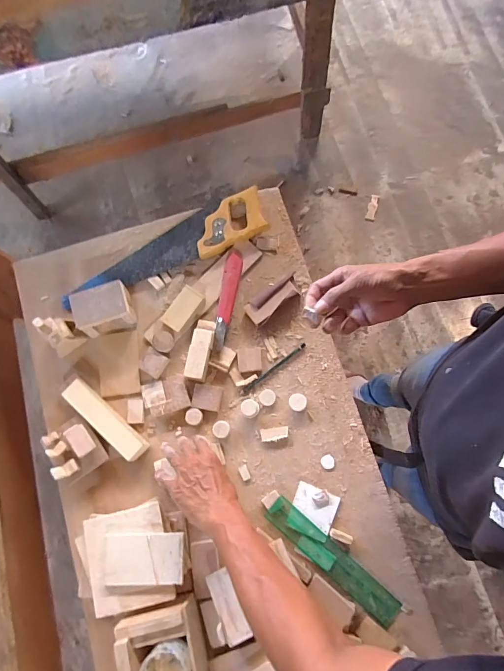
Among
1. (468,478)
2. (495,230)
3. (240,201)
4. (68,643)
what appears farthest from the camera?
(495,230)

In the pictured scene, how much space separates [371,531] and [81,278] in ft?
2.239

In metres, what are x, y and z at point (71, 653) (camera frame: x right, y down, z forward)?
(-0.605, 1.074, 1.239)

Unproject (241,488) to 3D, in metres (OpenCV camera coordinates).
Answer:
(-0.017, 0.261, 0.629)

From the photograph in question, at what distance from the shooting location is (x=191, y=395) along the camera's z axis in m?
0.672

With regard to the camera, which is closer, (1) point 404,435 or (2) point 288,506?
(2) point 288,506

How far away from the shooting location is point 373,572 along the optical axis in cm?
56.8

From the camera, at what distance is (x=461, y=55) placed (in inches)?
66.14

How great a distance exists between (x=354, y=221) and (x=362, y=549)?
1.286 metres

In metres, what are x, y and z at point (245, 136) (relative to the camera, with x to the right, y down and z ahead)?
(-0.024, -0.887, 1.826)

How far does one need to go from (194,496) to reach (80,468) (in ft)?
0.793

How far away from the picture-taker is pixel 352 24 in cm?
178.1

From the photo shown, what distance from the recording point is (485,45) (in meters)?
1.670

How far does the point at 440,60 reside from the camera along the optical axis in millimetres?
1698

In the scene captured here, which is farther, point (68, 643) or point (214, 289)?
point (68, 643)

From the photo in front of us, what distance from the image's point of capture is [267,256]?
2.405ft

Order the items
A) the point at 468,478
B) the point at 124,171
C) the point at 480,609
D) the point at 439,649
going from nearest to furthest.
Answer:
1. the point at 468,478
2. the point at 439,649
3. the point at 480,609
4. the point at 124,171

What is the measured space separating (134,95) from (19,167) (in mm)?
695

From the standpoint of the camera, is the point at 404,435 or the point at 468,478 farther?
the point at 404,435

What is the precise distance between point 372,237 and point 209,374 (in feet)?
3.708

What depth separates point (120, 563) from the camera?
55.7 centimetres

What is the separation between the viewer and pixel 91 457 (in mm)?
647

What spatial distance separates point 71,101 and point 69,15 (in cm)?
86.3
